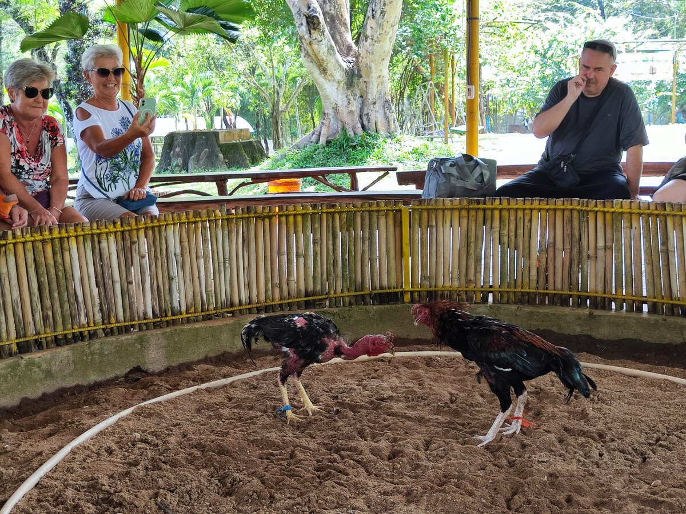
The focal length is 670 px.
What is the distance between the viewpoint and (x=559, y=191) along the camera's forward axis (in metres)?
5.53

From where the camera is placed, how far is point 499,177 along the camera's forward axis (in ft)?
28.1

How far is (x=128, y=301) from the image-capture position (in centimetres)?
471

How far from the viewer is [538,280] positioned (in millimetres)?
5184

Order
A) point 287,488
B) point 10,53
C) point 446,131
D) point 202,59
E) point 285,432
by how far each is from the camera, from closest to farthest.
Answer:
point 287,488
point 285,432
point 446,131
point 10,53
point 202,59

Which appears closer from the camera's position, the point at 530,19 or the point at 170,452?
the point at 170,452

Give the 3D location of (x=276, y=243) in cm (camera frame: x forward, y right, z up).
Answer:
(518, -51, 11)

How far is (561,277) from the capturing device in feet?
16.7

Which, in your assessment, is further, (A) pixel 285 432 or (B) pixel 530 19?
(B) pixel 530 19

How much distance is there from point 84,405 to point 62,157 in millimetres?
1783

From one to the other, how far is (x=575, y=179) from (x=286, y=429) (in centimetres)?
319

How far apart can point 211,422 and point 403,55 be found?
19.3 metres

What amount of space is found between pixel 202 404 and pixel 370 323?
5.40ft

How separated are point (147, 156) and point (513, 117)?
3049cm

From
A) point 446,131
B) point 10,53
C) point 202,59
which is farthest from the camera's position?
point 202,59

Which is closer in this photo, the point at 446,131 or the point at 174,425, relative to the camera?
the point at 174,425

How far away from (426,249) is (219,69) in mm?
29027

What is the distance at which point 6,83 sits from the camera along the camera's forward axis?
437 centimetres

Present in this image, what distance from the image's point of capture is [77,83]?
810 inches

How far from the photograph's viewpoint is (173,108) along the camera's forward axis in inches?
1412

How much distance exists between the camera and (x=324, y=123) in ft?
55.5

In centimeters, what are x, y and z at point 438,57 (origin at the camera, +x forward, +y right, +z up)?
(2312, 333, 694)

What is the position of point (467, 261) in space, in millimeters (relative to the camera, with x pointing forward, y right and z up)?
(5270, 984, -38)
